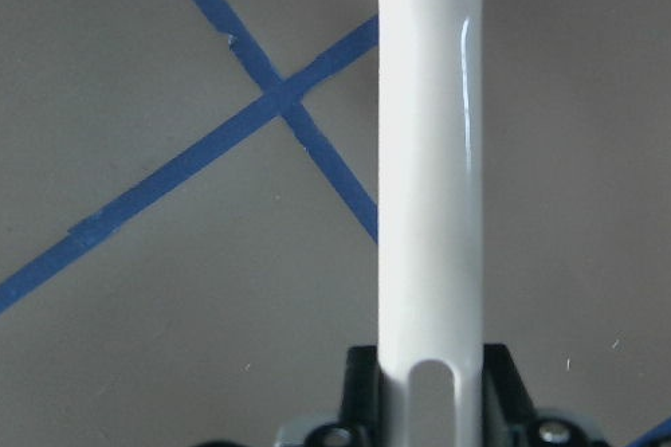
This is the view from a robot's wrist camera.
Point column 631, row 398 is 0 cm above the work surface.
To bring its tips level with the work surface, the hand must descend 11 cm.
